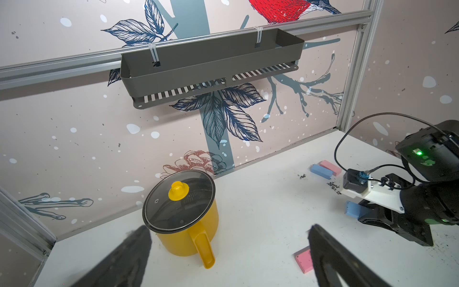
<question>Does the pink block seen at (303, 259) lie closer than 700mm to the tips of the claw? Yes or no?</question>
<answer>yes</answer>
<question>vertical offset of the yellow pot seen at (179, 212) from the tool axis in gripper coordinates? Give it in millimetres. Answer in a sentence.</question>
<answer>The up/down offset of the yellow pot seen at (179, 212) from the tool axis, in the gripper's own frame, is 200mm down.</answer>
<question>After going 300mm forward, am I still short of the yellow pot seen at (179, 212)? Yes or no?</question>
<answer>no</answer>
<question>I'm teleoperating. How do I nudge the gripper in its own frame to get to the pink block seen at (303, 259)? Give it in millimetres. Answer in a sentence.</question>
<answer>It's 161mm right, 281mm down and 137mm forward in the gripper's frame.</answer>
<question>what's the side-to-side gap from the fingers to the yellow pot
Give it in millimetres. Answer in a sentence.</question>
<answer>My estimate is 106mm left.</answer>
